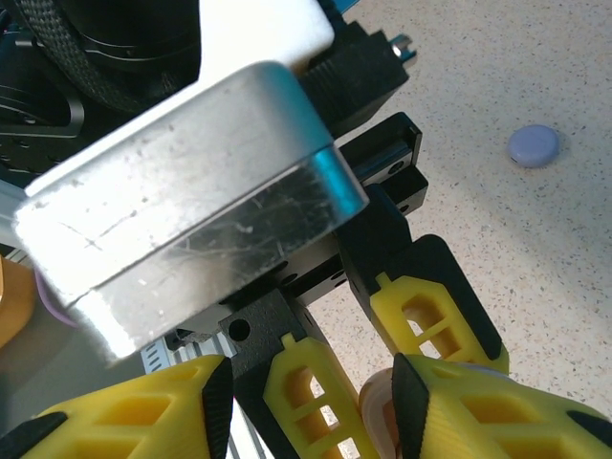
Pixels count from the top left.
what depth is the spot at (539,54) at
(Unit: centimetres) A rough figure will do. Say it as you would aloud. -> Forty-six centimetres.
What depth does the camera see the pale pink charging case at pixel (376,406) at, in centimetres? A rough figure will do. Say it as you would aloud. -> Ten centimetres.
For this image, determine the depth of the spot at (411,272). (Unit: centimetres) A rough figure will do. Say it as you would aloud. -> Ten centimetres.
Which is closer to the camera if you compare the spot at (551,200) and the spot at (299,351)? -> The spot at (299,351).
Give me the range from the camera to the spot at (543,342). (Unit: centimetres) A rough figure will do. Say it as you would aloud. -> Thirty-four centimetres.
